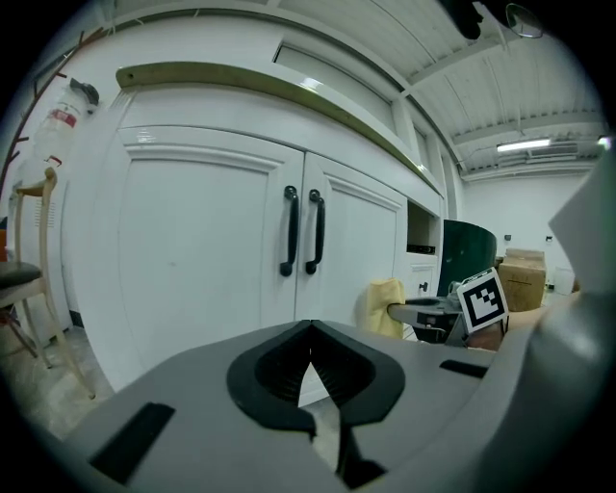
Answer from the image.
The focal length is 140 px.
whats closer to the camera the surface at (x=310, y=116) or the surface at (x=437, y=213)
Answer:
the surface at (x=310, y=116)
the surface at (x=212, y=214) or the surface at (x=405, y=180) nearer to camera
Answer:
the surface at (x=212, y=214)
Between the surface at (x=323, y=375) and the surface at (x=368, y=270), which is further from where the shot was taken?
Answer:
the surface at (x=368, y=270)
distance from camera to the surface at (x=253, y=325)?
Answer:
179mm
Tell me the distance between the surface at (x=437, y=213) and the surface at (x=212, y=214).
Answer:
690mm
